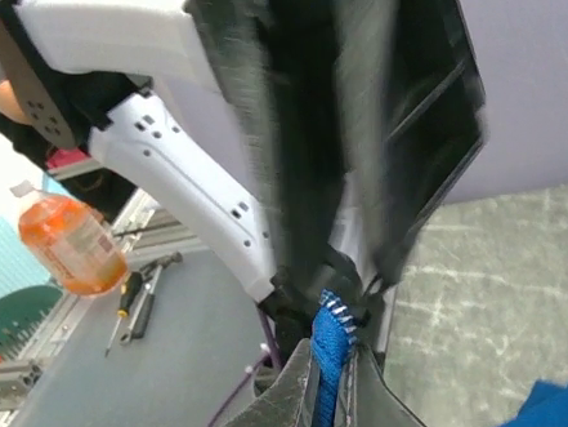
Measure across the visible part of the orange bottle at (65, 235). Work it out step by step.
True size ≈ 10.4 cm
Opposite edges: (38, 260), (93, 211)
Size in the image = √((93 - 38)² + (260 - 211)²) = 74 px
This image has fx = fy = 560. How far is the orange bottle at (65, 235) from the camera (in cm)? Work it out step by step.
Distance from the camera = focal length × true size / size in the image = 560 × 10.4 / 74 = 78.7 cm
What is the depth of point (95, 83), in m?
0.439
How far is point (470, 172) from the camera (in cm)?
73.0
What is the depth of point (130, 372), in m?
0.706
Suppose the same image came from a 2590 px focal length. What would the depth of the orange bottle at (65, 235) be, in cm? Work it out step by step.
Distance from the camera = focal length × true size / size in the image = 2590 × 10.4 / 74 = 364.0 cm
